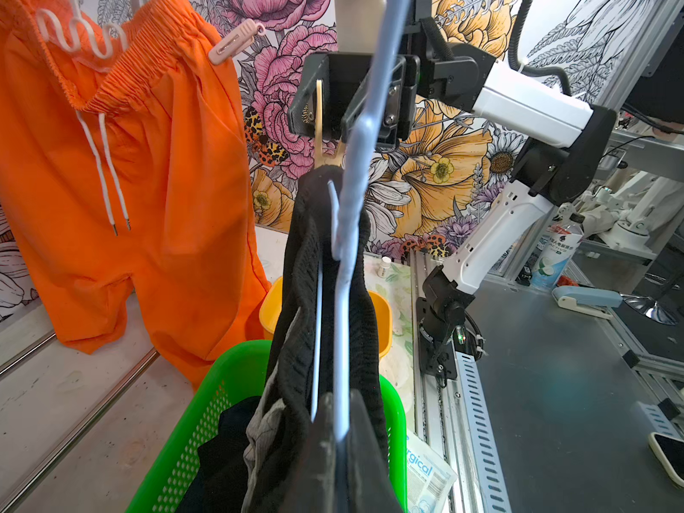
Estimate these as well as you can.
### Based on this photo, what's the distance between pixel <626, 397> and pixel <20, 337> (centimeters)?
112.8 centimeters

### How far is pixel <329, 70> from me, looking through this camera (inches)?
9.7 inches

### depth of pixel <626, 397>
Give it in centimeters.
59.0 centimeters

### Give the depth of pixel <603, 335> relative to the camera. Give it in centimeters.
73.0 centimeters

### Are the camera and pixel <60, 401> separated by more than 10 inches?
Yes

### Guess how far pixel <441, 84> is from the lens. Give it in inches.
12.1 inches

